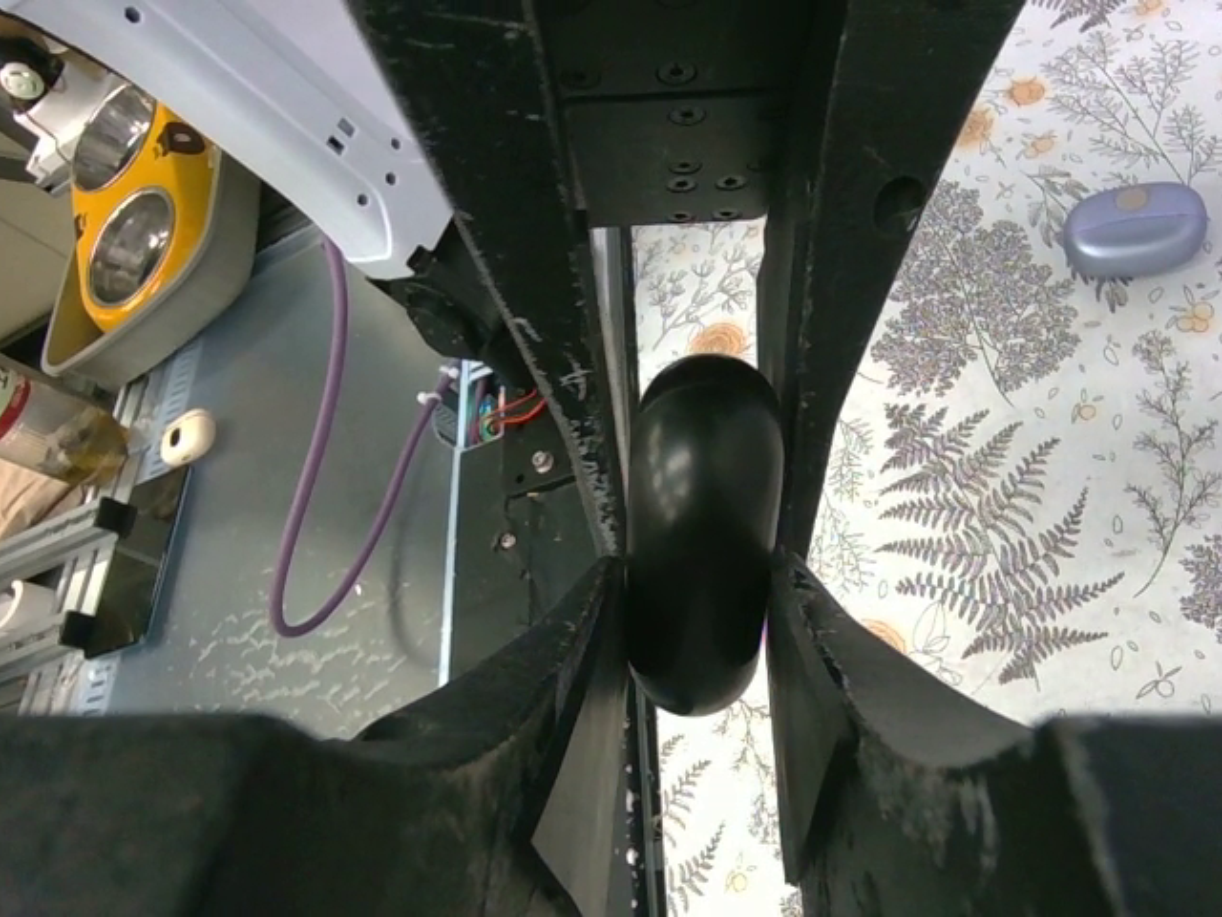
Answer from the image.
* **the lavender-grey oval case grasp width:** 4.5 centimetres
